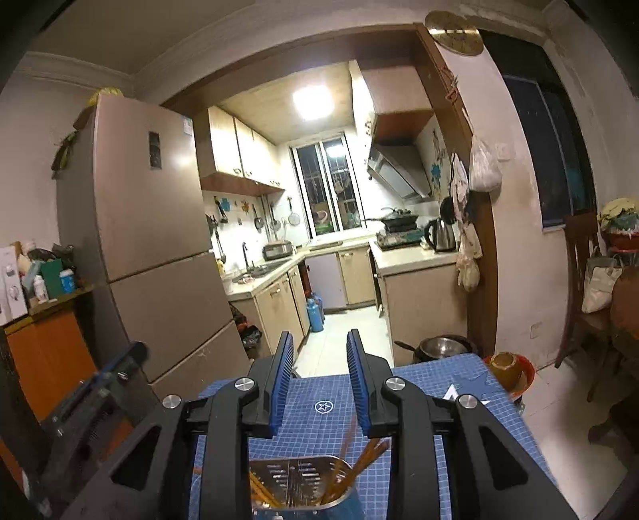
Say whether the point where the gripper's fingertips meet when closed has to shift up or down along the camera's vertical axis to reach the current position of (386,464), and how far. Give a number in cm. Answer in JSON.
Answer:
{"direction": "down", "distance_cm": 27.8}

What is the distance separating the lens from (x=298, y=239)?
3.339 metres

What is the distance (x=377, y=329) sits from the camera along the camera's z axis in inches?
93.54

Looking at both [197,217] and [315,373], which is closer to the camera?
[197,217]

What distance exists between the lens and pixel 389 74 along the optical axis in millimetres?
1078

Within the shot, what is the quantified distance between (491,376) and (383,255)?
54.11 inches

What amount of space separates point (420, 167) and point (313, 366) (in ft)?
6.146

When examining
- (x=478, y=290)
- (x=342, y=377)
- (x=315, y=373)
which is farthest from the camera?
(x=315, y=373)

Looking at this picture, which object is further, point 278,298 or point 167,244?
point 278,298

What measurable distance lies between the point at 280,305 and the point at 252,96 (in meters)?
1.827

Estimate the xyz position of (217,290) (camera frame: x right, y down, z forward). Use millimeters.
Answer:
(-462, 82, 1063)

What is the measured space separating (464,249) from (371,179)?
2.215 m

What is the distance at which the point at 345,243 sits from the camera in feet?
9.737

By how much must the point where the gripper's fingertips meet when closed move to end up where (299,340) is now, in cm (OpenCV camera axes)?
(-17.6, 59.7, 212.6)

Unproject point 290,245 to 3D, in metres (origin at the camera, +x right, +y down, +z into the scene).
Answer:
(-0.347, -0.347, 3.057)

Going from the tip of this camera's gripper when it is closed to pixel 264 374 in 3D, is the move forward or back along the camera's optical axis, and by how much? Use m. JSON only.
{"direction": "back", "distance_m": 0.044}

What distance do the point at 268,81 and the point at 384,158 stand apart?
1.133 m

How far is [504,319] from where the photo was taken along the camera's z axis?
1.010 metres

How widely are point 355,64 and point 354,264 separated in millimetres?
2084

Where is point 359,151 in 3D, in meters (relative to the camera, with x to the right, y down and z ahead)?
(0.559, -1.634, 3.017)

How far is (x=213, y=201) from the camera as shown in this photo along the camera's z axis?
7.171 ft

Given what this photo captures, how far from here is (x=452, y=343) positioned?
128.9 cm

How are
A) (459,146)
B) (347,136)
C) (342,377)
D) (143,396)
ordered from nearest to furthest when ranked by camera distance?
(342,377)
(143,396)
(459,146)
(347,136)

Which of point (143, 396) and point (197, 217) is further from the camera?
point (197, 217)

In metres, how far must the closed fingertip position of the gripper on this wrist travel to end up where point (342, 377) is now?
0.518

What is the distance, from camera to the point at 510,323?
1.009 meters

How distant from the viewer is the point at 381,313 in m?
2.728
